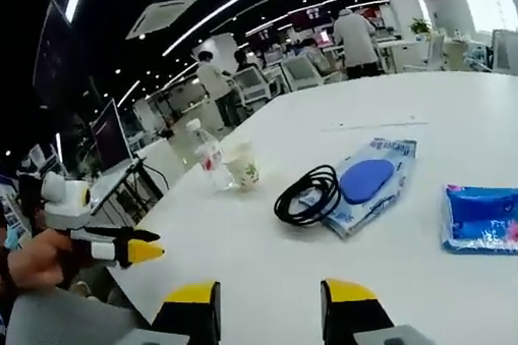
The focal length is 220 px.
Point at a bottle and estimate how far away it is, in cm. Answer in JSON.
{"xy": [208, 147], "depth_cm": 43.7}
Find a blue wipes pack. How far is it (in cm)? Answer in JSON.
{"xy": [372, 175], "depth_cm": 31.1}
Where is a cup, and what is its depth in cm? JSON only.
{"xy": [239, 159], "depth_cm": 40.2}
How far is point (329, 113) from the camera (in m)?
0.629
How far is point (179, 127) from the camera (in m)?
4.746
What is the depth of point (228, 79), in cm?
307.2
